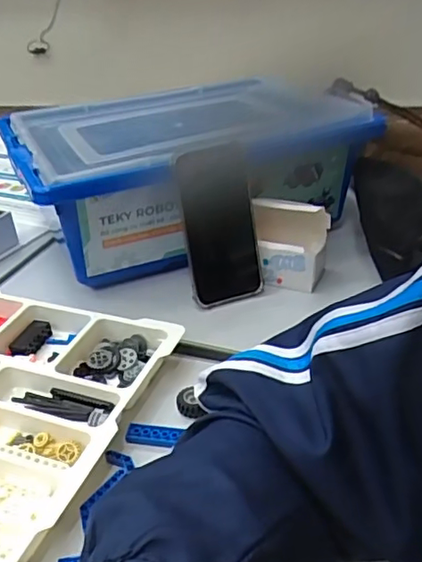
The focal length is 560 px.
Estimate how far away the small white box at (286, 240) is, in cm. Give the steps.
Endpoints: (291, 201), (291, 289)
Actual size ≈ 9.9 cm
Size in the image = 289 - 201 = 88 px
Depth = focal length · actual size / size in the image = 560 · 9.9 / 88 = 63.0 cm
